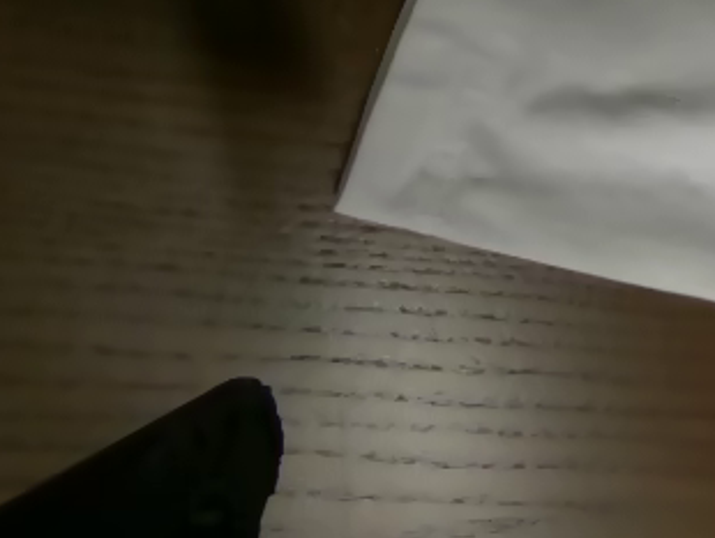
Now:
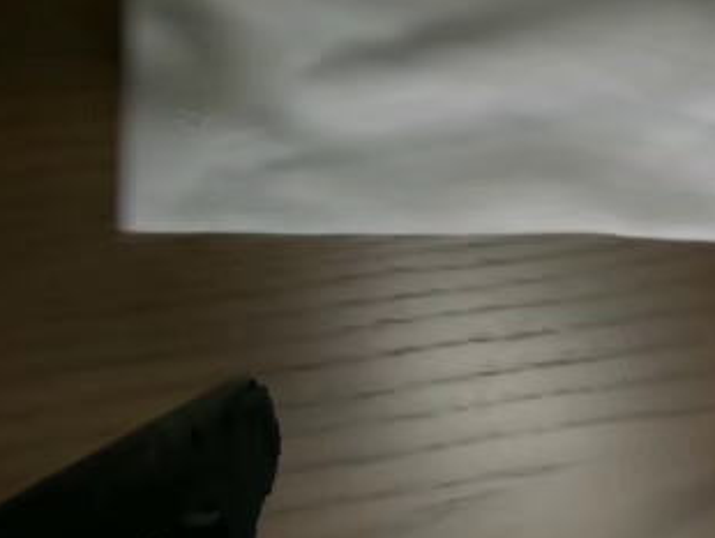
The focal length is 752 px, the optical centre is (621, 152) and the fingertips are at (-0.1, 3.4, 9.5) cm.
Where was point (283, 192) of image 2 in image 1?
[474, 207]
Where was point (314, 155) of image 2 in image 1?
[512, 180]
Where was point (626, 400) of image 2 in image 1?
[675, 458]
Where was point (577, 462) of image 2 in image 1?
[615, 506]
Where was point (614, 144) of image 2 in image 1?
out of view
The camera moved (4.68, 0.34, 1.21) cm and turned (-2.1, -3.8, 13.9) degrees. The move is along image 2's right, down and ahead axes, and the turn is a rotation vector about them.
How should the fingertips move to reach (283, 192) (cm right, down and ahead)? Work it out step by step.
In image 1: (474, 207)
Lens distortion: small
With the camera's turn undone = (474, 207) rotated by (2.1, 3.8, -13.9) degrees = (539, 206)
Disparity in x = 539 - 283 = 256 px
Pixels from centre = 539 - 621 = -82 px
Depth = (focal length · move right - pixels from centre · move ahead) / disparity = (752 · 4.68 - (-82) · 1.21) / 256 = (3519.36 - (-99.22)) / 256 = 3618.58 / 256 = 14.1 cm
Right of the camera = (x - centre x) · depth / focal length = (283 - 621) · 14.1 / 752 = -6.3 cm
Down from the camera = (y - centre y) · depth / focal length = (192 - 152) · 14.1 / 752 = 0.8 cm
Offset = (right, down, depth) - fingertips = (-6.3, 0.8, 14.1) - (-0.1, 3.4, 9.5) = (-6.2, -2.6, 4.6) cm
If I closed now, would that point be between the fingertips? no
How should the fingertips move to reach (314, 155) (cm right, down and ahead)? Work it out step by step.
In image 1: (512, 180)
Lens distortion: small
With the camera's turn undone = (512, 180) rotated by (2.1, 3.8, -13.9) degrees = (569, 172)
Disparity in x = 569 - 314 = 255 px
Pixels from centre = 569 - 621 = -52 px
Depth = (focal length · move right - pixels from centre · move ahead) / disparity = (752 · 4.68 - (-52) · 1.21) / 255 = (3519.36 - (-62.92)) / 255 = 3582.28 / 255 = 14.0 cm
Right of the camera = (x - centre x) · depth / focal length = (314 - 621) · 14.0 / 752 = -5.7 cm
Down from the camera = (y - centre y) · depth / focal length = (155 - 152) · 14.0 / 752 = 0.1 cm
Offset = (right, down, depth) - fingertips = (-5.7, 0.1, 14.0) - (-0.1, 3.4, 9.5) = (-5.6, -3.3, 4.5) cm
If I closed now, would that point be between the fingertips? no
